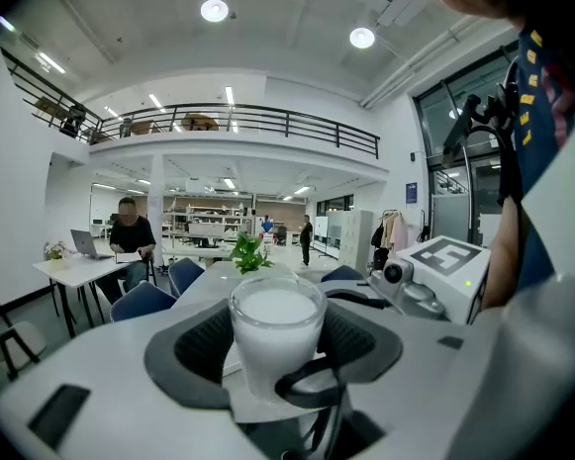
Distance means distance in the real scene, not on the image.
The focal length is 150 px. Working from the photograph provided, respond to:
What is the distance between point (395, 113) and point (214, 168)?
529.8cm

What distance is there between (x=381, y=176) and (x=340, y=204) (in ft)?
8.115

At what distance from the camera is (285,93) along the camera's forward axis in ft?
9.909

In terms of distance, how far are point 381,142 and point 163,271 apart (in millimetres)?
6099

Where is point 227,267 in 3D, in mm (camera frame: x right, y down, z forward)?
(-472, 299, 1098)

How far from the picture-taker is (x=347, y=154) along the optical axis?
3098 millimetres

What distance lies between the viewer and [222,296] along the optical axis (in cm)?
68.1

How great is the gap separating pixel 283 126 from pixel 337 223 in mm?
3982

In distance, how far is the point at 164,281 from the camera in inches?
79.26

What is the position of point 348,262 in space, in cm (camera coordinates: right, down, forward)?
(186.2, 98.7, 434.2)

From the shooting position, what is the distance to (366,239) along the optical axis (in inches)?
159.14

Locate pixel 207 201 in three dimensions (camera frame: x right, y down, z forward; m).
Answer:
(-3.432, -1.243, 5.819)

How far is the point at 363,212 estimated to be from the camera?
12.962ft

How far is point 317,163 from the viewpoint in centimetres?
301.1

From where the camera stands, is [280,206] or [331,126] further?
[280,206]

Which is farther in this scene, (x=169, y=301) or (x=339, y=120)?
(x=339, y=120)

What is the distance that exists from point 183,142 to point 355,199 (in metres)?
5.067

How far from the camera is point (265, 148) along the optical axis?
2.738 meters

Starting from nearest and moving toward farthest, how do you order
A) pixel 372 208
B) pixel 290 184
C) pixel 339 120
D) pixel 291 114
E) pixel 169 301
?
pixel 169 301 < pixel 291 114 < pixel 339 120 < pixel 372 208 < pixel 290 184

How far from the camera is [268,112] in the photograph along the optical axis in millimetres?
2900

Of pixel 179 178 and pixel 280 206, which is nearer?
pixel 179 178

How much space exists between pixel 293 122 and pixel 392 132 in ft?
8.593

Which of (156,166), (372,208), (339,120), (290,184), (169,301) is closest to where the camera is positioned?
(169,301)
